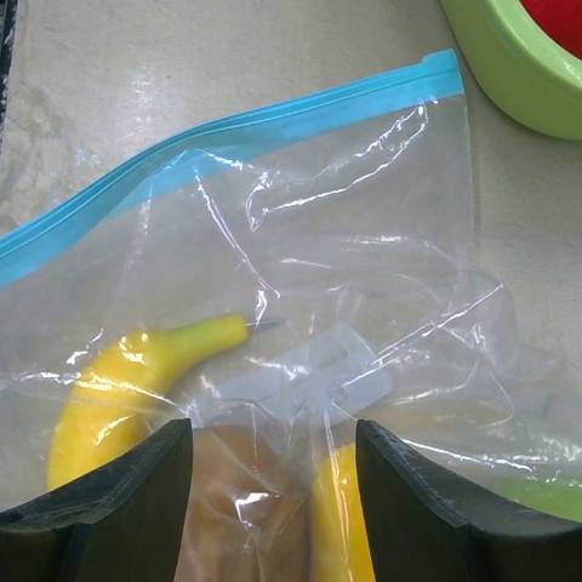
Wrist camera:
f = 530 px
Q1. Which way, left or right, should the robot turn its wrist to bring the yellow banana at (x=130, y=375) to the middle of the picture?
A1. left

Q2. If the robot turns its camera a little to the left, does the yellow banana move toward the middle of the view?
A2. yes

